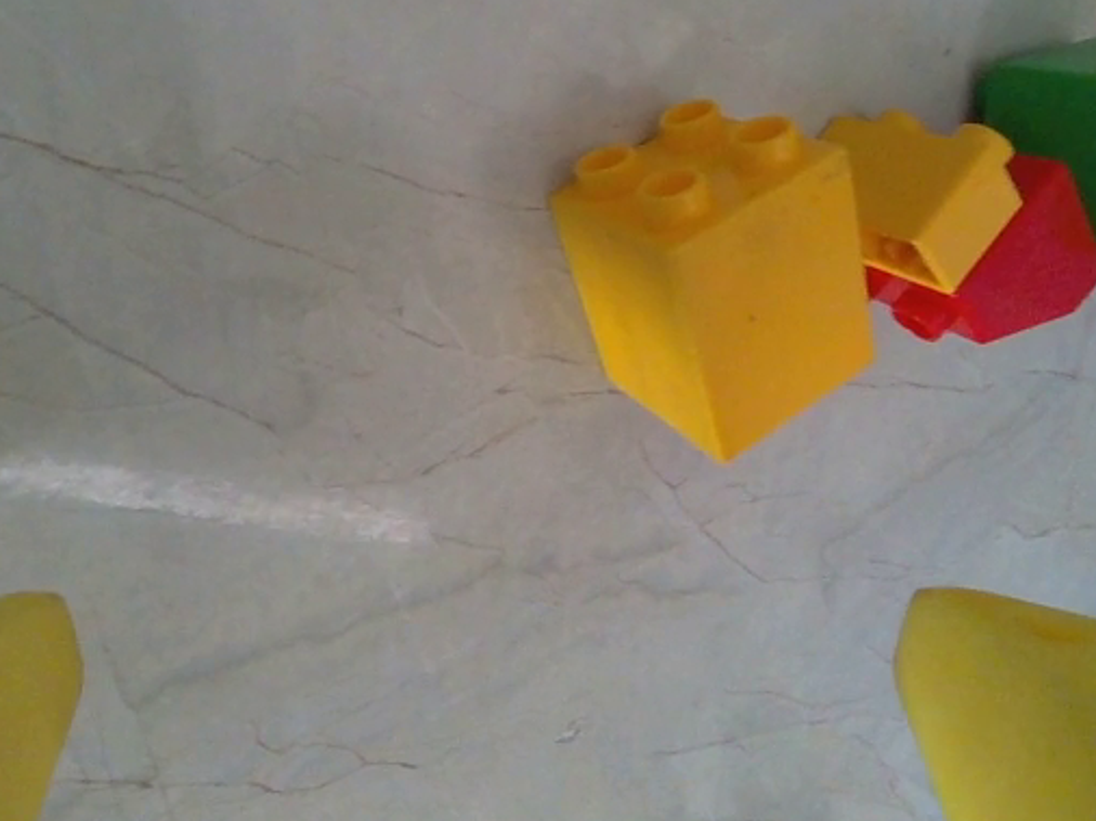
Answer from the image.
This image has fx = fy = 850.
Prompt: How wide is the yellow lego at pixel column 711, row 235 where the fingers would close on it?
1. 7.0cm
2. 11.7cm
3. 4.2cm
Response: 3

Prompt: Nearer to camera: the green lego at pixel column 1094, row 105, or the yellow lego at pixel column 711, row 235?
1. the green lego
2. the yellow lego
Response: 2

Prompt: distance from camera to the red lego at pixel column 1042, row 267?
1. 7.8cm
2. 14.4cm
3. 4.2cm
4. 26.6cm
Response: 2

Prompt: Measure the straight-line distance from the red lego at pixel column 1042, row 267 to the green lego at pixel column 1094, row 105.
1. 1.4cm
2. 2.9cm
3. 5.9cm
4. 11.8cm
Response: 2

